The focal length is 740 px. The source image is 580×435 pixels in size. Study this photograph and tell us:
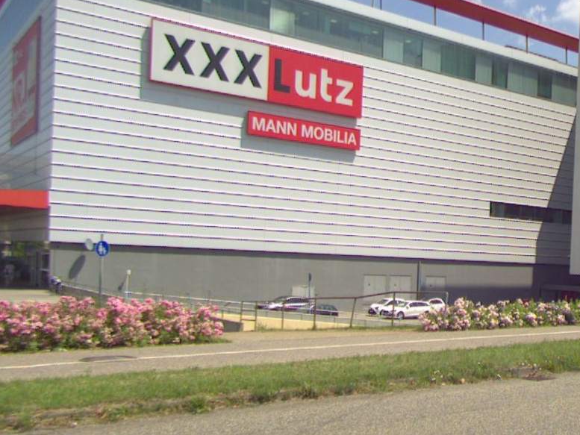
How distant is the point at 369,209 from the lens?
217 ft

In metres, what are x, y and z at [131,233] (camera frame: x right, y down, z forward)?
(-11.06, 1.18, 56.97)

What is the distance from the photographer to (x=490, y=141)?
7293 centimetres

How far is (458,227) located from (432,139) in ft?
27.9

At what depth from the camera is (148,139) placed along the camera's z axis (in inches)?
2273

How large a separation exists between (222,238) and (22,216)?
15646 millimetres

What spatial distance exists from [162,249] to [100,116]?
32.8 feet

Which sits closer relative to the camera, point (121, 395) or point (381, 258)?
point (121, 395)

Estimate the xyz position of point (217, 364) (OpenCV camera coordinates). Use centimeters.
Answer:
(-96, 193, 1039)

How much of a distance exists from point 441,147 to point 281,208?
58.5 feet

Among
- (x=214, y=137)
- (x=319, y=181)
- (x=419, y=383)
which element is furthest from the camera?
(x=319, y=181)

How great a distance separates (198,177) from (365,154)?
49.9ft

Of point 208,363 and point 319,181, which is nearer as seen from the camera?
point 208,363

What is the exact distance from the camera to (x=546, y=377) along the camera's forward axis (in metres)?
9.94

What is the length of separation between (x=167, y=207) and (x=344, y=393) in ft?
165

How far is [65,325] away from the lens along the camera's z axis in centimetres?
1258

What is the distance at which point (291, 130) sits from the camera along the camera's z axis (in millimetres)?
62457

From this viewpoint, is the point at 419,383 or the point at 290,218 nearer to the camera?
the point at 419,383

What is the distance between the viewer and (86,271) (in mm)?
55741

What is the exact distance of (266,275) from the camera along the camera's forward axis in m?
61.8

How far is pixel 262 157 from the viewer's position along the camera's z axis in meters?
61.7

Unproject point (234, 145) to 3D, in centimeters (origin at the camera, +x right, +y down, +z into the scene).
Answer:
(-411, -534, 6068)

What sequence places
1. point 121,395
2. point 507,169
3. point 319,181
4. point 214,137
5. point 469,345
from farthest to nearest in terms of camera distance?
point 507,169 → point 319,181 → point 214,137 → point 469,345 → point 121,395
